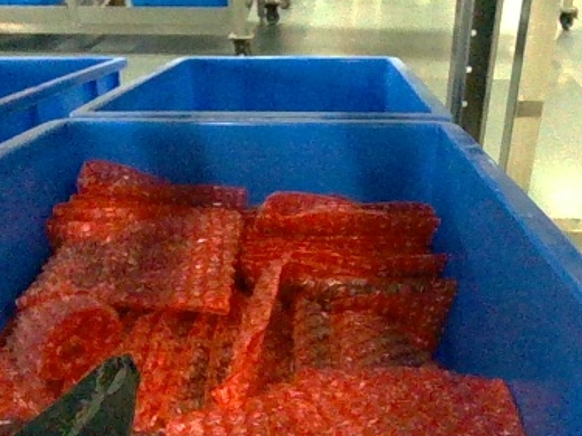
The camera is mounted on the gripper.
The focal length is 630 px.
forward reach from the gripper tips to the red bubble-wrap bags at pixel (273, 370) (millimeters):
182
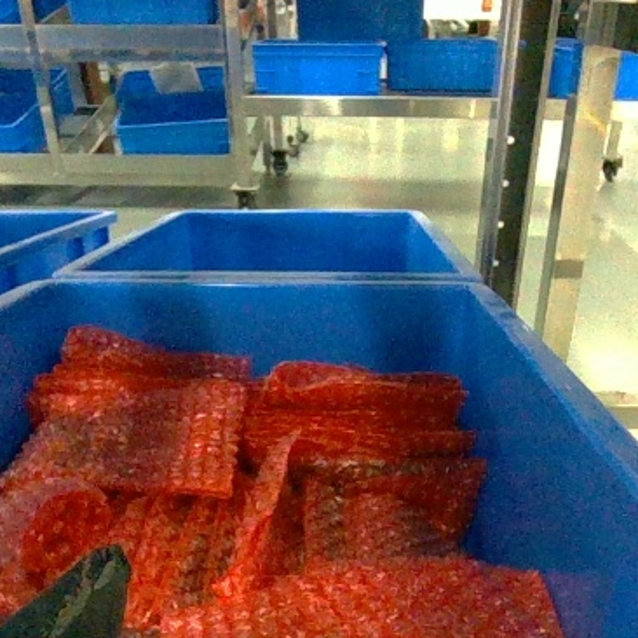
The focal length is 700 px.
forward reach from the gripper tips to the red bubble-wrap bags at pixel (262, 558) (millimeters):
176
